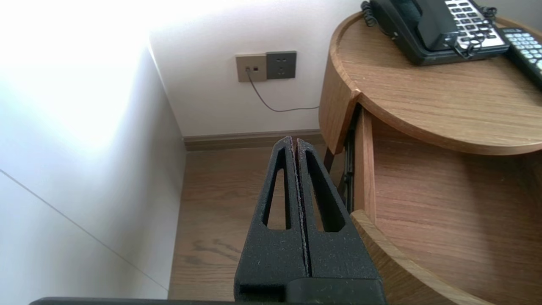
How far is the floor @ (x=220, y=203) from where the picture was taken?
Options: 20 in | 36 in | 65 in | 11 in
36 in
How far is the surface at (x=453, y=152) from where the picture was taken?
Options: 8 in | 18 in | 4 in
18 in
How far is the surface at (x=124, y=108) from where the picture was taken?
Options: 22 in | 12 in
22 in
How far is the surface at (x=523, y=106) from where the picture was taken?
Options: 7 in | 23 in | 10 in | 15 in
15 in
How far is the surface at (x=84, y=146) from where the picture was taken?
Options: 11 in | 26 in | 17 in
17 in
